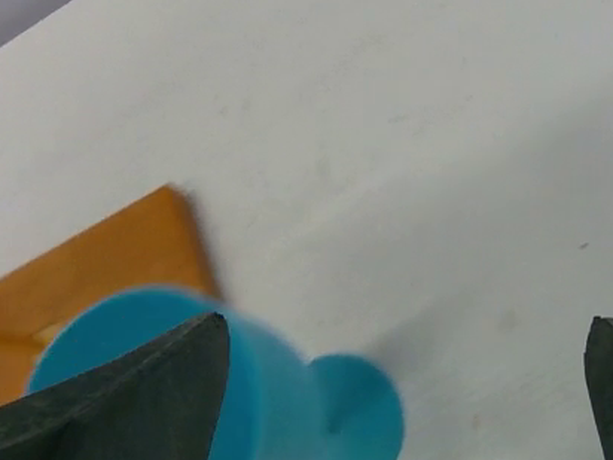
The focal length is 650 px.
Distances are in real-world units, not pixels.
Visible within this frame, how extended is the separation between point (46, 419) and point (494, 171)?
11.85 inches

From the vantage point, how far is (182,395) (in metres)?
0.12

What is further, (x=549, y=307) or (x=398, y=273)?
(x=398, y=273)

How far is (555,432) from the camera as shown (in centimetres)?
29.7

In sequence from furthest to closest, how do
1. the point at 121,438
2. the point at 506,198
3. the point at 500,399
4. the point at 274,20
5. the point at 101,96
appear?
the point at 101,96 > the point at 274,20 > the point at 506,198 > the point at 500,399 > the point at 121,438

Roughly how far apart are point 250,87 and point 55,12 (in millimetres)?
199

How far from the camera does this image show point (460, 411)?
0.32m

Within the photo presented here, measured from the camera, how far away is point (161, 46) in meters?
0.48

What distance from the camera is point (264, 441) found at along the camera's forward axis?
7.45 inches

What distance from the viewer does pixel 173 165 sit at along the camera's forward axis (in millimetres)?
445

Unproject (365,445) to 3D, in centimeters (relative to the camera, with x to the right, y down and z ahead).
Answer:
(3.1, 11.2, 33.2)

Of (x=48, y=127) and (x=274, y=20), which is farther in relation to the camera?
(x=48, y=127)

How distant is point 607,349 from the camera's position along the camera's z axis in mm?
122

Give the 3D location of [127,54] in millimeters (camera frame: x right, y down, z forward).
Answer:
(-125, -126, 495)

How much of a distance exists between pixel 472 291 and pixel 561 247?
0.05 m

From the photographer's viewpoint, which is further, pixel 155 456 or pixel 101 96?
pixel 101 96

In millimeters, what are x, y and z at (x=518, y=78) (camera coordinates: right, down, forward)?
(124, -89, 363)

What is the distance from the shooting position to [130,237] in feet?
1.37

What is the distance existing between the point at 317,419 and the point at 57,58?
1.294ft

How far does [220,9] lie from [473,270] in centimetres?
26.6

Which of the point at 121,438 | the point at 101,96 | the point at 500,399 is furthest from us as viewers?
the point at 101,96

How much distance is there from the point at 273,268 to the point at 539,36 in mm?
209

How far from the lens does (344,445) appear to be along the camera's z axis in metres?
0.34
